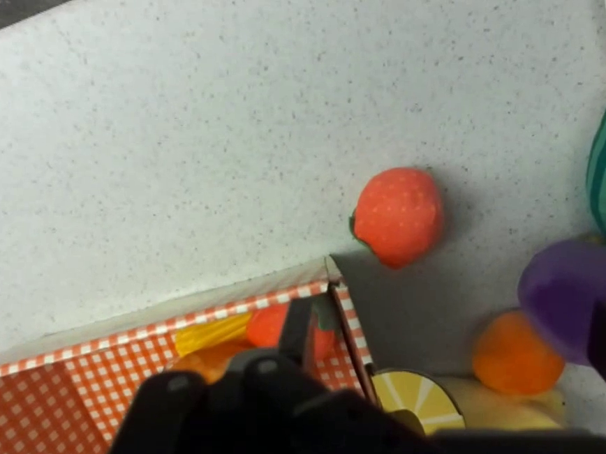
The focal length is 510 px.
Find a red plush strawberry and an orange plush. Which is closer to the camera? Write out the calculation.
Red plush strawberry: pixel (397, 215), depth ≈ 28.2 cm
Orange plush: pixel (518, 365), depth ≈ 31.2 cm
Comparison: 28.2 < 31.2
Closer to the camera: red plush strawberry
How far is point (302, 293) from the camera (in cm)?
24.2
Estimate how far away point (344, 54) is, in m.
0.295
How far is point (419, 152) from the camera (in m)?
0.312
